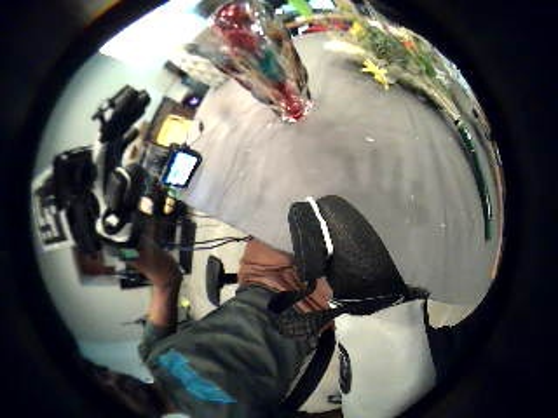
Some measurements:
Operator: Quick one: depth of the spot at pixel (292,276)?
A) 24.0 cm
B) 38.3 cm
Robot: B) 38.3 cm
